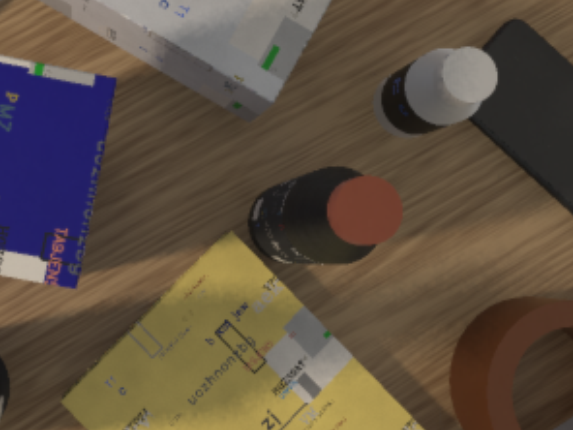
Could you estimate how far the point at (558, 303) is from the camera? Measure in millimetres.
approximately 506 millimetres
how far away is the bottle at pixel (324, 217) from the camera in this shot
Measure in millimetres.
approximately 391 millimetres
Guess how far the point at (552, 26) is from the lens. Measure in millimetres.
approximately 570 millimetres
which is deeper the point at (330, 258) or the point at (223, 388)
the point at (223, 388)
Could you estimate how far the point at (260, 229) is from the camera? Measure in millimetres.
approximately 483 millimetres
i need the depth for the point at (283, 339)
Measure in millimetres.
approximately 497 millimetres
How distant is the point at (260, 229) from the bottle at pixel (324, 217)? Measure in millimetres.
approximately 97 millimetres
